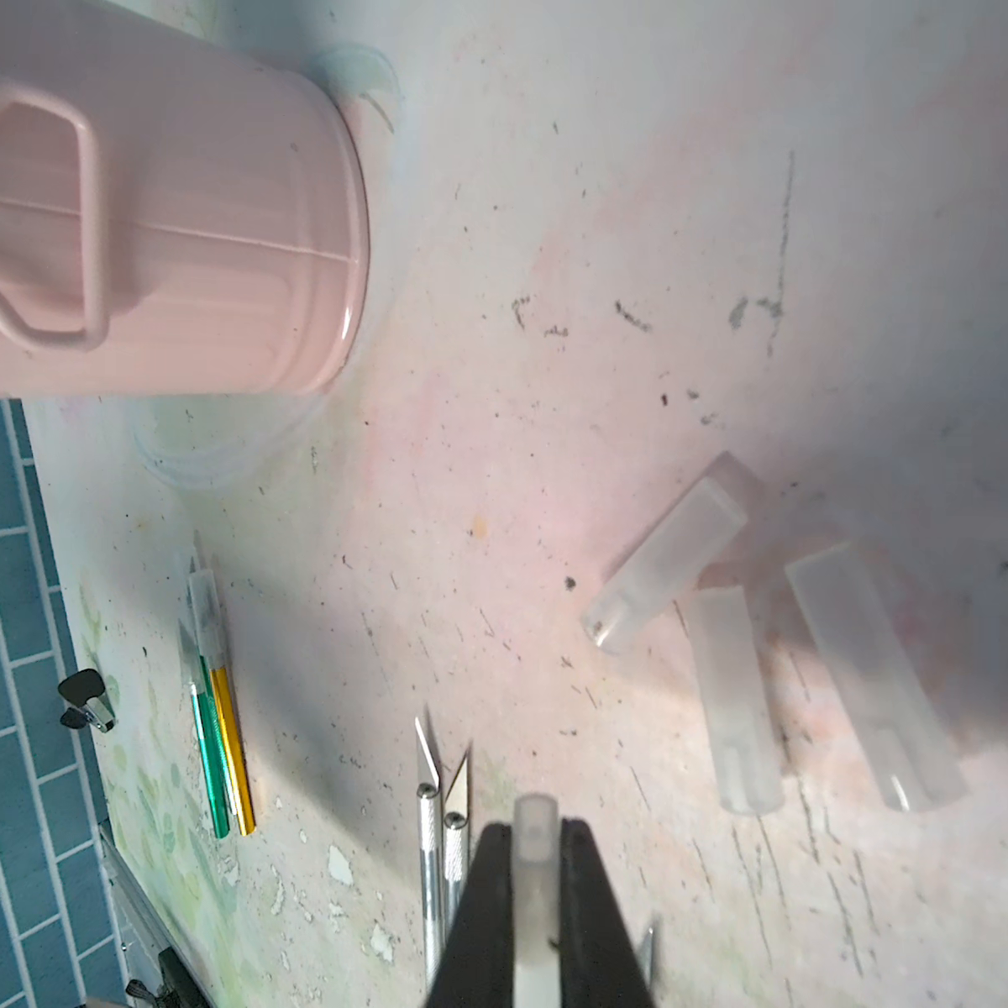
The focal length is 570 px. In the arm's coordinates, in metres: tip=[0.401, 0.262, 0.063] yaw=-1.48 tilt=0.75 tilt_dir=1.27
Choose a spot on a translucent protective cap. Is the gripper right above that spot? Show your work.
Translucent protective cap: pixel (535, 839)
Going straight down, the gripper lands at: (666, 722)
Gap right in the picture ≈ 0.006 m (measured in the arm's xy plane; from this camera angle, the point appears left of the landing spot)
Gap up in the picture ≈ 0.007 m (measured in the arm's xy plane; from this camera angle, the point appears below the landing spot)
Picture right, in the arm's axes = (cos(yaw), sin(yaw)) = (cos(-1.48), sin(-1.48)) = (0.091, -0.996)
Picture up, in the arm's axes = (-sin(yaw), cos(yaw)) = (0.996, 0.091)
Move = gap right * picture right + gap up * picture up = 0.006 * (0.091, -0.996) + 0.007 * (0.996, 0.091) = (0.008, -0.005) m
Target = tip + move = (0.401, 0.262) + (0.008, -0.005) = (0.409, 0.257) m
Length of the move = sqrt(0.008^2 + (-0.005)^2) = 0.009 m
Lined up (within 0.02 m)? 0.009 < 0.02, so yes
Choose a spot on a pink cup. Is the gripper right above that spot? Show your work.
Pink cup: pixel (59, 217)
Going straight down, the gripper lands at: (666, 722)
Gap right in the picture ≈ -0.095 m
Gap up in the picture ≈ 0.100 m
Picture right, in the arm's axes = (cos(yaw), sin(yaw)) = (cos(-1.48), sin(-1.48)) = (0.091, -0.996)
Picture up, in the arm's axes = (-sin(yaw), cos(yaw)) = (0.996, 0.091)
Move = gap right * picture right + gap up * picture up = -0.095 * (0.091, -0.996) + 0.100 * (0.996, 0.091) = (0.091, 0.104) m
Target = tip + move = (0.401, 0.262) + (0.091, 0.104) = (0.492, 0.366) m
Length of the move = sqrt(0.091^2 + 0.104^2) = 0.138 m
Lined up (within 0.02 m)? 0.138 >= 0.02, so no
